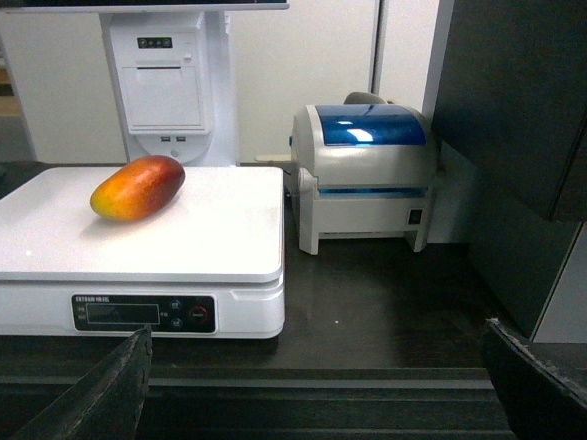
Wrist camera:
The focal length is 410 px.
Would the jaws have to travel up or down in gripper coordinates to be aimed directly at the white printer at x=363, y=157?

down

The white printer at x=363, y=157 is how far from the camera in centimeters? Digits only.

48.7

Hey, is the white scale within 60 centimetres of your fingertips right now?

Yep

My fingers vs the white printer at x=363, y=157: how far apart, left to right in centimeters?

right: 9.2

